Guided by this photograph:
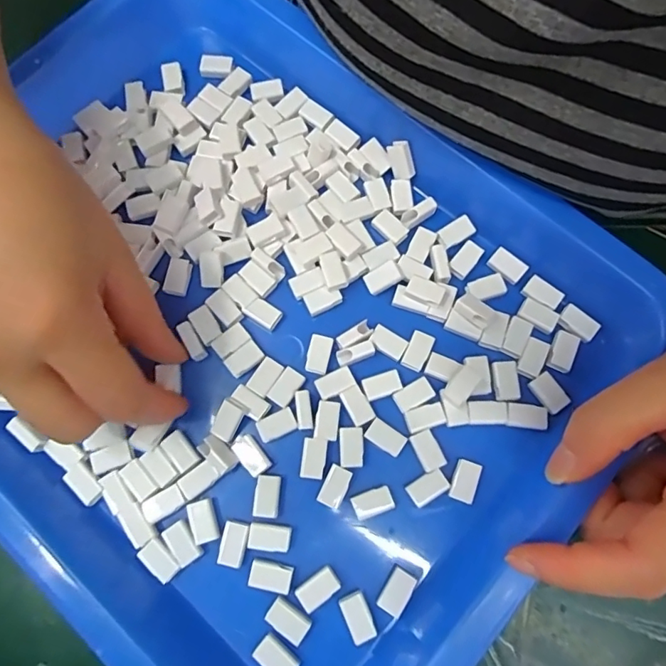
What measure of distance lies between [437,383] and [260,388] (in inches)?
3.25

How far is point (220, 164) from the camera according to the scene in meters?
0.253

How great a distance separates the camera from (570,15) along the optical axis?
152mm

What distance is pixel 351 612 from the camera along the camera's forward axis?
0.204 metres

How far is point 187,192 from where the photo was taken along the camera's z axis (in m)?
0.250

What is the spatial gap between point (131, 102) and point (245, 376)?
163mm

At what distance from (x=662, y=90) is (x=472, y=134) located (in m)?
0.065

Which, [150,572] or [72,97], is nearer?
[150,572]

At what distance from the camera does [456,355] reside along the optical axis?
23.6cm

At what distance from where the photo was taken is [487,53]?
0.560 ft

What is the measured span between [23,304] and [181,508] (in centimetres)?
11.1

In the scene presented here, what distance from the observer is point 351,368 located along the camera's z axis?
0.760 feet

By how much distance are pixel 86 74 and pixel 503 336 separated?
255 mm

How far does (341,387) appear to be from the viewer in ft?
0.753

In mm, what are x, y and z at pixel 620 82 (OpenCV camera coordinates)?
(98, -85, 168)

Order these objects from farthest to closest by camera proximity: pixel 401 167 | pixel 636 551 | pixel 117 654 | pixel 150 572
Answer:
pixel 401 167 > pixel 150 572 > pixel 117 654 > pixel 636 551

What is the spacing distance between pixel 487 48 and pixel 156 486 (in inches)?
8.51

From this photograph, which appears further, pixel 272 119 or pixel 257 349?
pixel 272 119

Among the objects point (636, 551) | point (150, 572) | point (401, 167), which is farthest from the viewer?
point (401, 167)

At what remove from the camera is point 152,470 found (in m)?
0.220

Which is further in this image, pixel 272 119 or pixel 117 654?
pixel 272 119

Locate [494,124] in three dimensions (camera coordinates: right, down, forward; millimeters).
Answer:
(64, -82, 195)

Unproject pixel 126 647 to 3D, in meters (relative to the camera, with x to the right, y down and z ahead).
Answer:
(-0.076, 0.116, 0.182)
